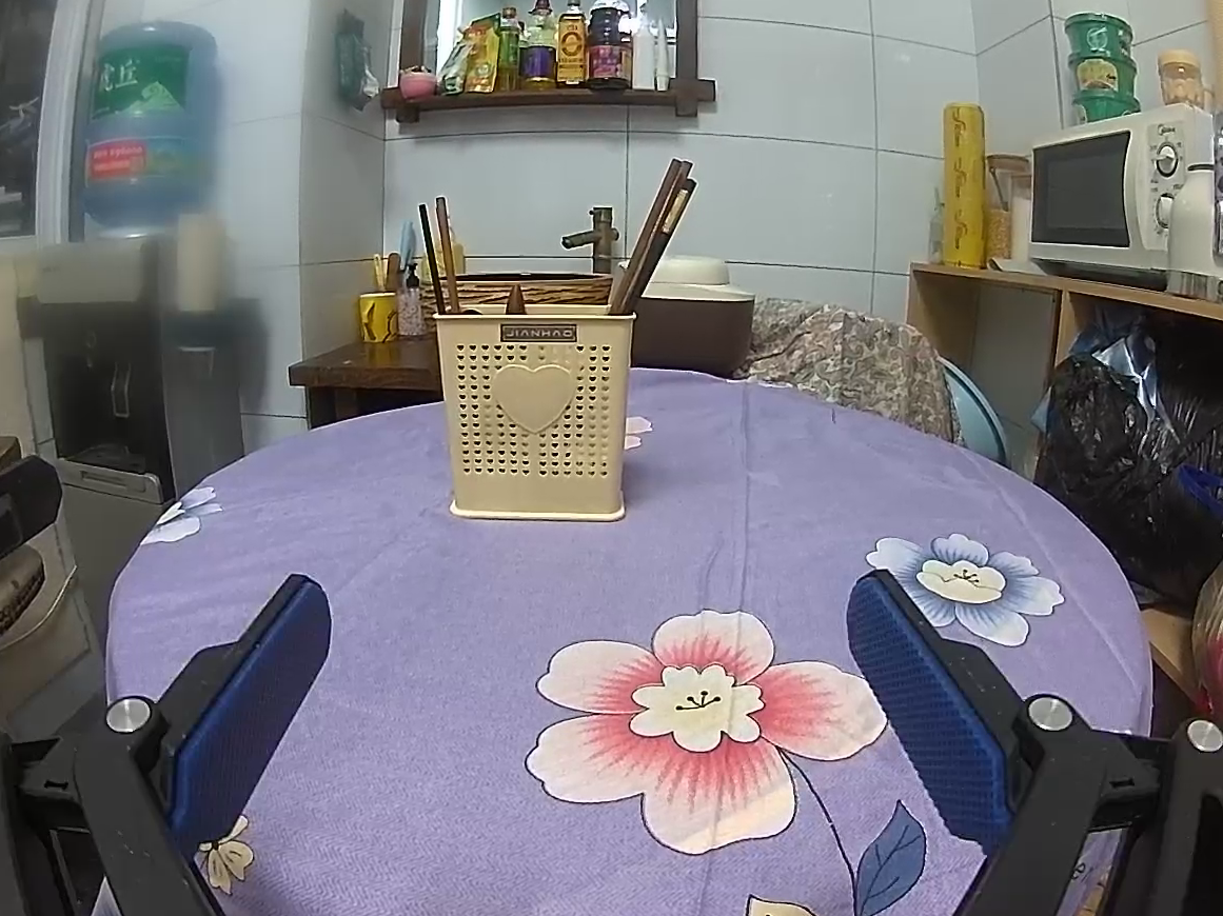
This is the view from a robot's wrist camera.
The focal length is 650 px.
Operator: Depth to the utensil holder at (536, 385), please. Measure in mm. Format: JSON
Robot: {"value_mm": 460}
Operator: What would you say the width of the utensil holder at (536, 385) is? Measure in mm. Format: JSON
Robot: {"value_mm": 131}
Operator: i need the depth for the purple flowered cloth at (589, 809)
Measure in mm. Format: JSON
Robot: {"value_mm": 215}
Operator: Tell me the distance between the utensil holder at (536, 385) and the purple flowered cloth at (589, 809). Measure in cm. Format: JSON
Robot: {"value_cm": 29.8}
